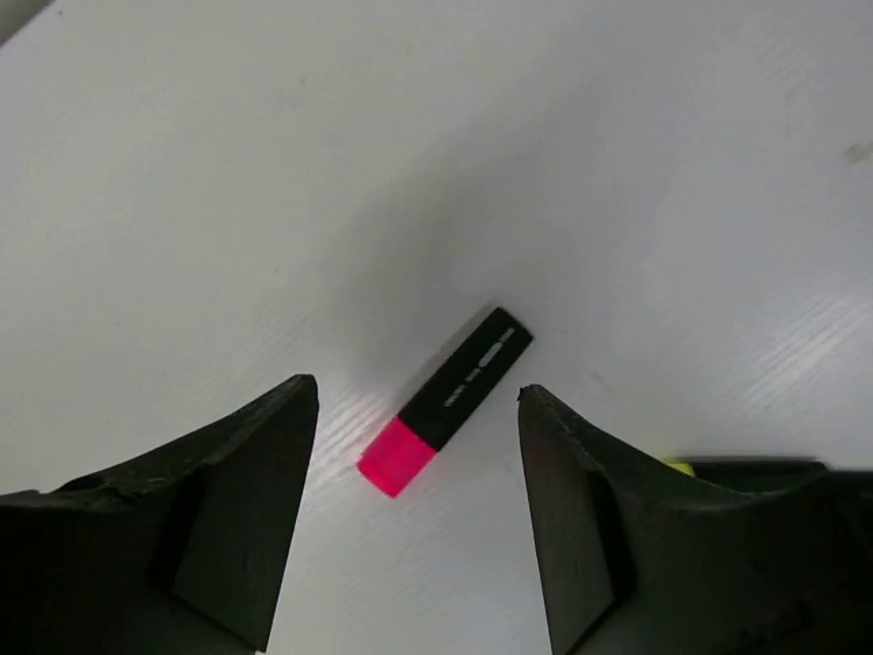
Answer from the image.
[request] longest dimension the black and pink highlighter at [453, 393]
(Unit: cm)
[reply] 10.4 cm
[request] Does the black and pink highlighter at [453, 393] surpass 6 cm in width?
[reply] no
